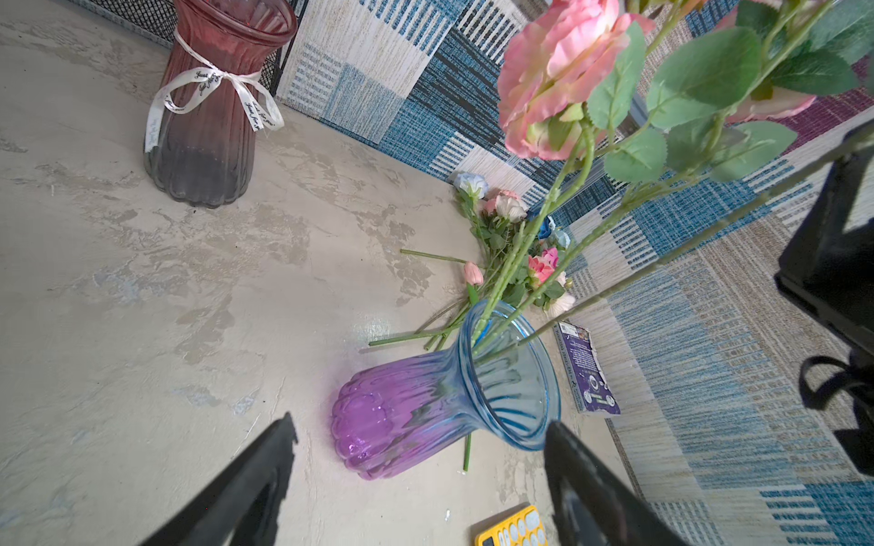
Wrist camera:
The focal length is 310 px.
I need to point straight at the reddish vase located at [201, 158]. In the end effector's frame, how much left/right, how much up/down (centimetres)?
Shift 22.0 centimetres left and 3.8 centimetres up.

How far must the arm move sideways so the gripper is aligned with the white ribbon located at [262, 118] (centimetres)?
14.5 centimetres left, approximately.

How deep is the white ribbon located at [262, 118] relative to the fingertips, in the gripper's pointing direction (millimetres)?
Roughly 256 millimetres.

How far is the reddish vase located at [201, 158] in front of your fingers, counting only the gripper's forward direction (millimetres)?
It's 268 millimetres.

